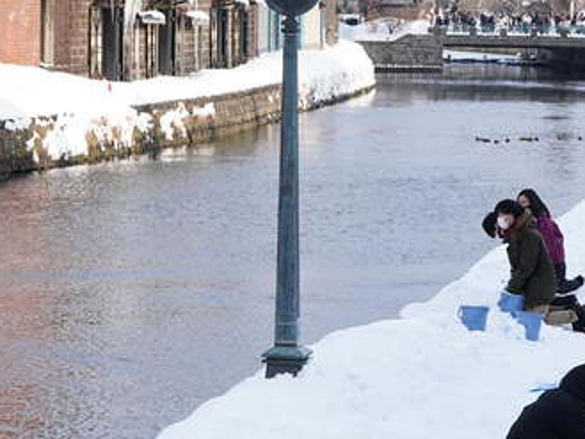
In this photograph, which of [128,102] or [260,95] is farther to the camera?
[260,95]

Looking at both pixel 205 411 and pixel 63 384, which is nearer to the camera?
pixel 205 411

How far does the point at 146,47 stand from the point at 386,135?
8.66 metres

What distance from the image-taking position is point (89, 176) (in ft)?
109

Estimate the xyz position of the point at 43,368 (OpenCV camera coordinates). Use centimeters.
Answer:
(-216, 129, 1519)

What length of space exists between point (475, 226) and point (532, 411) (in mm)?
16374

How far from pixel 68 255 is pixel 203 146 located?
18691mm

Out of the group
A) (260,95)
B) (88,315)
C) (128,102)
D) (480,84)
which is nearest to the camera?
(88,315)

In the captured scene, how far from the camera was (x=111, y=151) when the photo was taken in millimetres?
37624

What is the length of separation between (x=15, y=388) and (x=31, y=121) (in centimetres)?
2083

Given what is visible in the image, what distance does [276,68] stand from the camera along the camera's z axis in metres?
57.8

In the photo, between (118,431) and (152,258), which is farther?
(152,258)

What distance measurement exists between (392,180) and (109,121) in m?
7.99

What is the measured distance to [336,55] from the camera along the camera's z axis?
67132 mm

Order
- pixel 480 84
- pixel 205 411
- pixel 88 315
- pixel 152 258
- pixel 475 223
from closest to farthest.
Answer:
pixel 205 411, pixel 88 315, pixel 152 258, pixel 475 223, pixel 480 84

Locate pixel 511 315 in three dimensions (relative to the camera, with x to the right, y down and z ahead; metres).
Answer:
(1.88, 0.82, 14.86)

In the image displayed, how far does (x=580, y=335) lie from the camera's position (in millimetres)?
15280

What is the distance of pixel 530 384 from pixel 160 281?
7954mm

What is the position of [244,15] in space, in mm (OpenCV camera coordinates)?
(-1690, -7188, 60710)

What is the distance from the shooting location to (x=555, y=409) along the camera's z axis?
9.52 meters

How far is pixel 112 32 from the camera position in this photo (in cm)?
4715

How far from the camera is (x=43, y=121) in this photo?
115 feet

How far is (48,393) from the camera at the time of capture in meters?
14.1
